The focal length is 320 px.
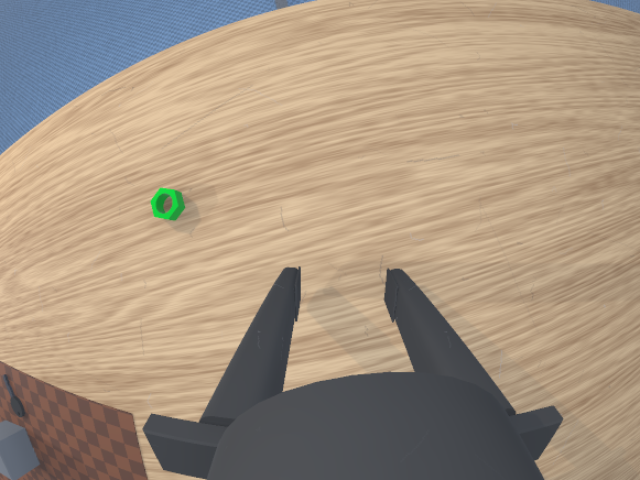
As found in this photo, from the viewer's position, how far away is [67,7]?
1.210 meters

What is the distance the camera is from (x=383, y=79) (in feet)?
0.517

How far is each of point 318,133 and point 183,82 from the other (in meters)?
0.092

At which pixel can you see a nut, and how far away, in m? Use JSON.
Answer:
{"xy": [160, 204], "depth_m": 0.159}

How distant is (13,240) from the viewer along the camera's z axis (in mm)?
172

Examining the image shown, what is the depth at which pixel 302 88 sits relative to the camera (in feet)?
0.526

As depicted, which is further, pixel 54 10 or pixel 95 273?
pixel 54 10

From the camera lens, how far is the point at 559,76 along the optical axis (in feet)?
0.495

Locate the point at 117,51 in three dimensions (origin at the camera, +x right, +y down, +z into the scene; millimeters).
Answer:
(-987, -929, 1149)

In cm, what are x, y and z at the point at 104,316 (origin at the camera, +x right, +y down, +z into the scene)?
(-13.4, 4.7, 16.3)

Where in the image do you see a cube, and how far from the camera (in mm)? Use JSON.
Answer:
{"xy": [19, 440], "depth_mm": 152}

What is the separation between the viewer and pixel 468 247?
0.498 feet

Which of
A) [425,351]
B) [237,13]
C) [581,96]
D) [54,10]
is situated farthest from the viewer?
[54,10]

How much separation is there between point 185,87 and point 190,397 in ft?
0.600

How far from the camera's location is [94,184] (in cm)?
16.7

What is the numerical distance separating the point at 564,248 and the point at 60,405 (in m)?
0.363

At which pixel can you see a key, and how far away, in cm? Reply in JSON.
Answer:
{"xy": [14, 400], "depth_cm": 16.4}

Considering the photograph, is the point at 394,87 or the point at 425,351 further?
the point at 394,87

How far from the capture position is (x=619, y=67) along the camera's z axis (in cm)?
14.7

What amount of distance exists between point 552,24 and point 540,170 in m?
0.126
